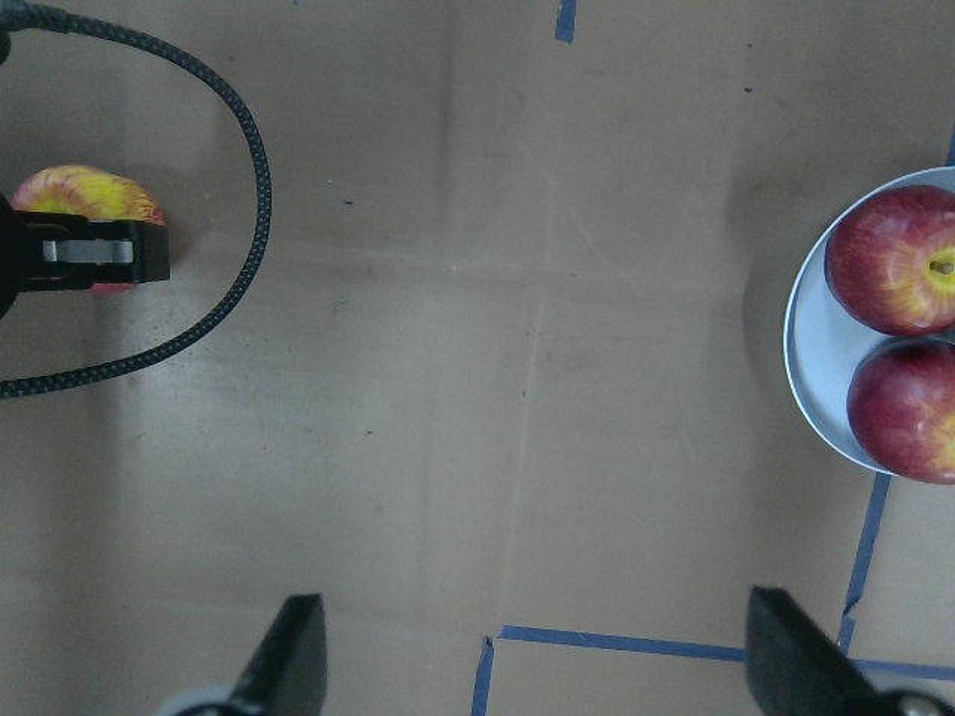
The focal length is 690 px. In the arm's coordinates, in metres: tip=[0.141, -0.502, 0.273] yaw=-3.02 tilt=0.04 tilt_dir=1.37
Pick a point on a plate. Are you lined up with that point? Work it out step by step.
Plate: at (824, 342)
Where the gripper would land: (507, 392)
Error right in the picture: about 0.193 m
Error up in the picture: about 0.029 m
Picture right, in the arm's axes = (cos(yaw), sin(yaw)) = (cos(-3.02), sin(-3.02)) = (-0.993, -0.121)
Picture up, in the arm's axes = (-sin(yaw), cos(yaw)) = (0.121, -0.993)
Move = error right * picture right + error up * picture up = 0.193 * (-0.993, -0.121) + 0.029 * (0.121, -0.993) = (-0.188, -0.052) m
Target = tip + move = (0.141, -0.502) + (-0.188, -0.052) = (-0.047, -0.554) m
Distance to move = sqrt((-0.188)^2 + (-0.052)^2) = 0.195 m
Lined up (within 0.02 m)? 0.195 >= 0.02, so no
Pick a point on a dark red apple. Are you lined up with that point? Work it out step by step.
Dark red apple: at (900, 403)
Where the gripper would land: (507, 392)
Error right in the picture: about 0.213 m
Error up in the picture: about 0.001 m
Picture right, in the arm's axes = (cos(yaw), sin(yaw)) = (cos(-3.02), sin(-3.02)) = (-0.993, -0.121)
Picture up, in the arm's axes = (-sin(yaw), cos(yaw)) = (0.121, -0.993)
Move = error right * picture right + error up * picture up = 0.213 * (-0.993, -0.121) + 0.001 * (0.121, -0.993) = (-0.211, -0.027) m
Target = tip + move = (0.141, -0.502) + (-0.211, -0.027) = (-0.070, -0.529) m
Distance to move = sqrt((-0.211)^2 + (-0.027)^2) = 0.213 m
Lined up (within 0.02 m)? 0.213 >= 0.02, so no
